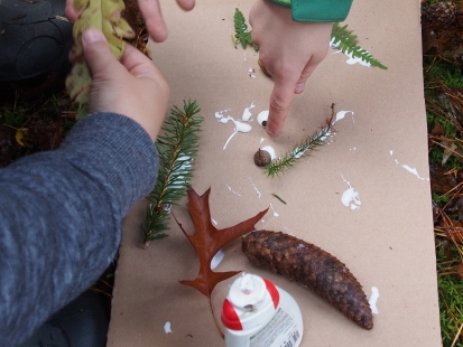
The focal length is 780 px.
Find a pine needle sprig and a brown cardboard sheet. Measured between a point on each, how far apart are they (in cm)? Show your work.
Pine needle sprig: at (172, 167), depth ≈ 68.5 cm
Brown cardboard sheet: at (308, 210), depth ≈ 70.9 cm
Difference in the image plane ≈ 12.7 cm
Depth difference = 70.9 - 68.5 = 2.4 cm
Straight-line distance = √(difference in the image plane² + depth difference²) = √(12.7² + 2.4²) = 12.9 cm
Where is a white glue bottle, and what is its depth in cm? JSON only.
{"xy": [259, 327], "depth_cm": 57.9}
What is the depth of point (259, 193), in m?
0.718
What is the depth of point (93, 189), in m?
0.508
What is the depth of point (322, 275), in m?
0.649
